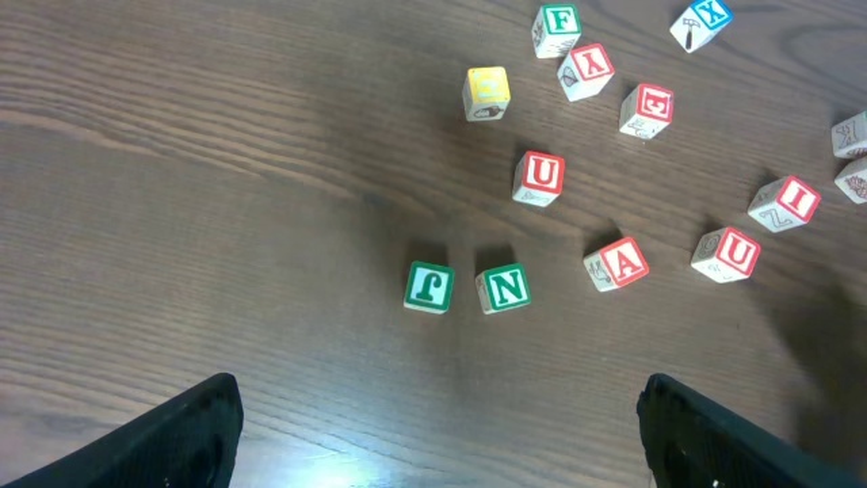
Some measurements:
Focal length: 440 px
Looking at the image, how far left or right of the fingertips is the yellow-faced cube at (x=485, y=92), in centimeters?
3.9 to the right
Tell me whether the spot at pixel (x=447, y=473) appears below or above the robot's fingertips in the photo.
below
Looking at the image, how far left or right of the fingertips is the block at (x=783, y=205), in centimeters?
27.6 to the right
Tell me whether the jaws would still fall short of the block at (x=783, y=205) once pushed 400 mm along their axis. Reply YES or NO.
NO
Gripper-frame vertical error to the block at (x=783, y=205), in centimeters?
5.2 down
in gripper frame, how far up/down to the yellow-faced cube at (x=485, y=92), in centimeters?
2.7 up
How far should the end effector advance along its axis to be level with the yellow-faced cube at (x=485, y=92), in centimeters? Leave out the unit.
29.3
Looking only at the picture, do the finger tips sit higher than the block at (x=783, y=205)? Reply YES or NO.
NO
